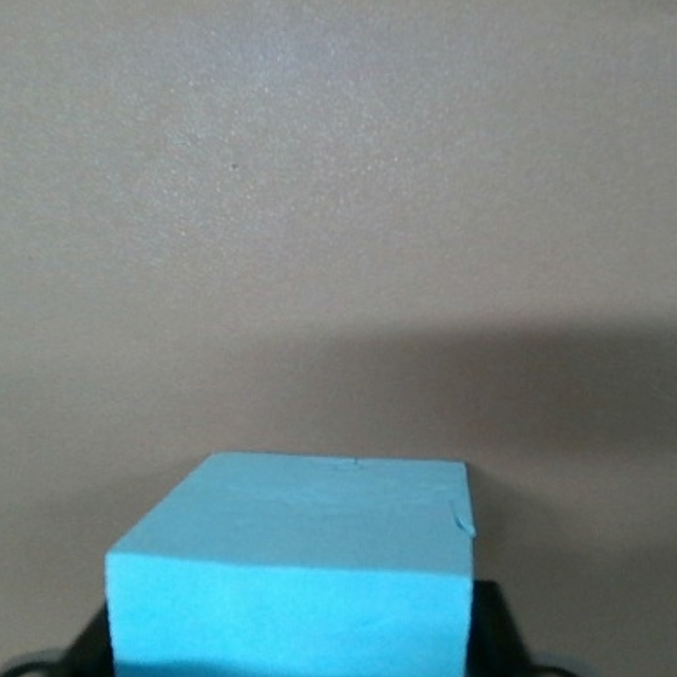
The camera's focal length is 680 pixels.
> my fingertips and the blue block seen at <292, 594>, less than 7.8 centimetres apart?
Yes.
